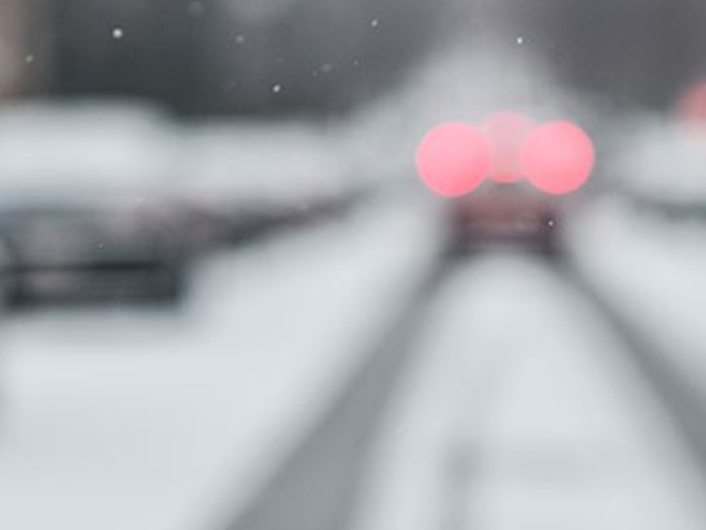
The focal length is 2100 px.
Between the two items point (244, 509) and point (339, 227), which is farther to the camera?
point (339, 227)

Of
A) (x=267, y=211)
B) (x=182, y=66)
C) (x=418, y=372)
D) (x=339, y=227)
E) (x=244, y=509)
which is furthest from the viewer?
(x=182, y=66)

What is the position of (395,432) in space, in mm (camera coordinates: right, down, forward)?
(237, 932, 11706)

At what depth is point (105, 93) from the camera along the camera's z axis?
55981mm

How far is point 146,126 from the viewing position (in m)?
20.5

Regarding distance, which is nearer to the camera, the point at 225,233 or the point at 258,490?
the point at 258,490

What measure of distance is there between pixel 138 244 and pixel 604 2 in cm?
5891

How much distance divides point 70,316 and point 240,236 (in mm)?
13876

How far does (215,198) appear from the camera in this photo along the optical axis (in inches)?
1226

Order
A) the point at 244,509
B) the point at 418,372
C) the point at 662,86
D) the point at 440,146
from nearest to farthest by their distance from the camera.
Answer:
the point at 244,509
the point at 418,372
the point at 440,146
the point at 662,86

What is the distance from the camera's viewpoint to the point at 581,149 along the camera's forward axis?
3148 centimetres

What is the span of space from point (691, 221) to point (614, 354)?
2264 cm

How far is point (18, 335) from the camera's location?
723 inches

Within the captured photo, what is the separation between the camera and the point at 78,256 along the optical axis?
682 inches

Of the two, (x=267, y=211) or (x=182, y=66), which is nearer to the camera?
(x=267, y=211)

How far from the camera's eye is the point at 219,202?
31181mm

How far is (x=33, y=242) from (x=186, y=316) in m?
2.28

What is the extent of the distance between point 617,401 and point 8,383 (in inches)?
166

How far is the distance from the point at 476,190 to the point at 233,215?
14.7 feet

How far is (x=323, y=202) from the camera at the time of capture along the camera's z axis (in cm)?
3888

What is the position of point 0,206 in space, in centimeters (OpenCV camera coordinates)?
(-290, -49, 1748)

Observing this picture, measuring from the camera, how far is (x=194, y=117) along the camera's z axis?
194 feet

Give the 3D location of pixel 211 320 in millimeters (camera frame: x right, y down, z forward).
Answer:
(-1349, 527, 20201)
